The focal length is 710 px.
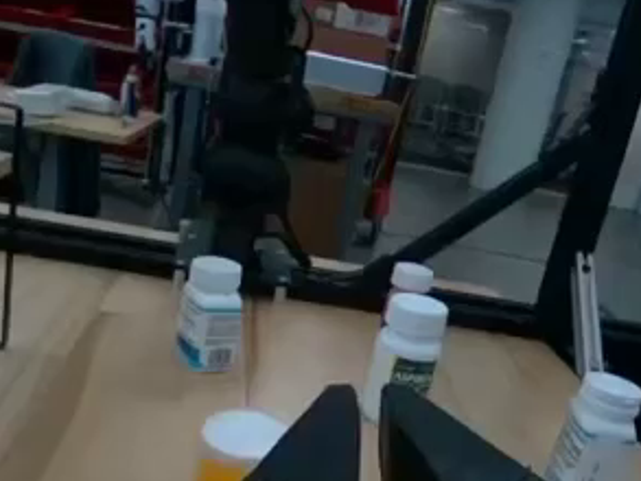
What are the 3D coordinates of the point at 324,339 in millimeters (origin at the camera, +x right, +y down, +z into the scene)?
(4, 95, 670)

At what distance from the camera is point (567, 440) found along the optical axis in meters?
0.48

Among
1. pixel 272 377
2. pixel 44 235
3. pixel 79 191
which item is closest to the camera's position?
pixel 272 377

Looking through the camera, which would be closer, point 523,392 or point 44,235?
point 523,392

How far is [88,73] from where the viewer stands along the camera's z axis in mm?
2875

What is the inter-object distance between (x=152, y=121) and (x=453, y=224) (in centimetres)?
189.9

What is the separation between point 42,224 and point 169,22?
177.6cm

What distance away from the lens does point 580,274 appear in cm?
76.9

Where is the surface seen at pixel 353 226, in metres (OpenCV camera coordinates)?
(0.124, -0.050, 2.734)

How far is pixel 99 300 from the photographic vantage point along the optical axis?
25.91 inches

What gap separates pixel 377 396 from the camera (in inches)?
20.68

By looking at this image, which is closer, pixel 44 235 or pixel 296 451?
pixel 296 451

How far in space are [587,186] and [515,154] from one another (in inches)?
174.38

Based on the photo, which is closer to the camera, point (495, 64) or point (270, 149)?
point (270, 149)

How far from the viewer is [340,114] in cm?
244.9

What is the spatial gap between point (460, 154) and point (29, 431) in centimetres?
476.8

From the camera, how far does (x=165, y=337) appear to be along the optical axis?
604 mm

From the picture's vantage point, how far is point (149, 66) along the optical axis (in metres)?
2.52

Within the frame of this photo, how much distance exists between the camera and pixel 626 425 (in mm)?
456

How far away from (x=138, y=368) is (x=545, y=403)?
358 millimetres

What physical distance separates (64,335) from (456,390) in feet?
1.11

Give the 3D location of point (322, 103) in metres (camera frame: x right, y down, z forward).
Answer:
(0.006, -0.450, 2.404)

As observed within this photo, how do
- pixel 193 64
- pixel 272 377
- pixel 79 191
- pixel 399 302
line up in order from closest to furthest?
pixel 399 302, pixel 272 377, pixel 193 64, pixel 79 191
